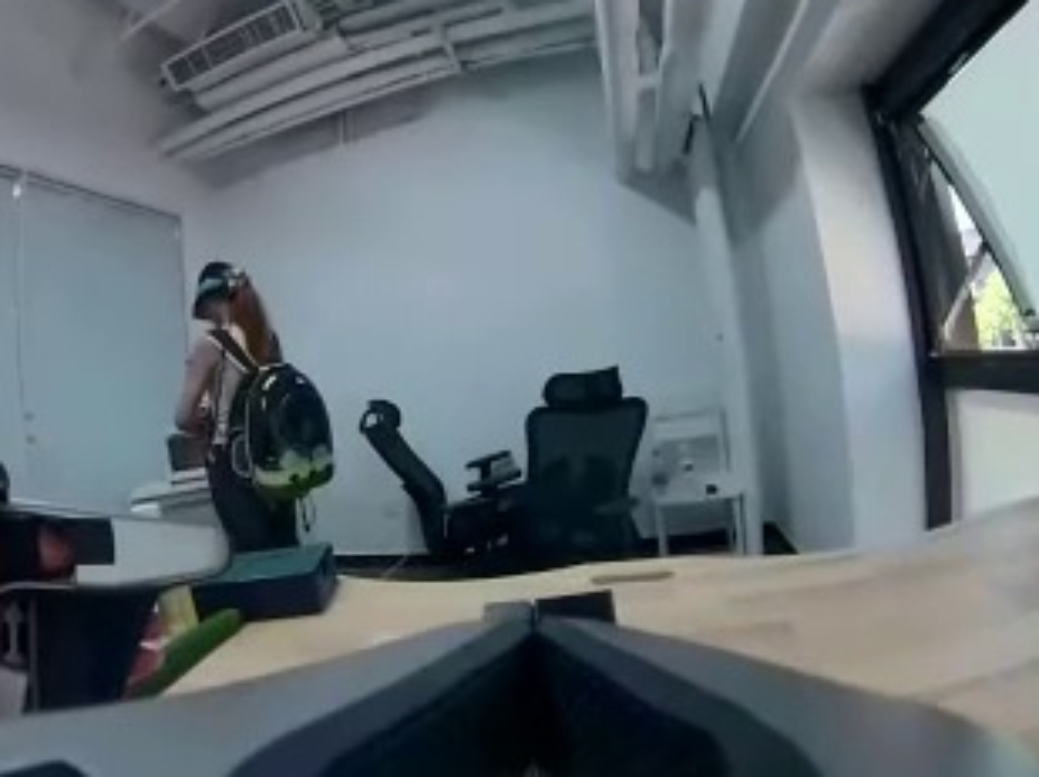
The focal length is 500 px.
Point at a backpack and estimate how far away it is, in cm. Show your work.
Location: (277, 412)
Opposite edges: (231, 419), (324, 407)
Size in pixels = √((324 − 231)² + (419 − 407)²) = 94 px
True size ≈ 29.2 cm
Depth = focal length × true size ÷ size in pixels = 500 × 29.2 ÷ 94 = 155.3 cm
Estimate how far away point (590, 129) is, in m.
2.521
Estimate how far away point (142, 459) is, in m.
2.402
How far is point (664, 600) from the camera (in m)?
0.586
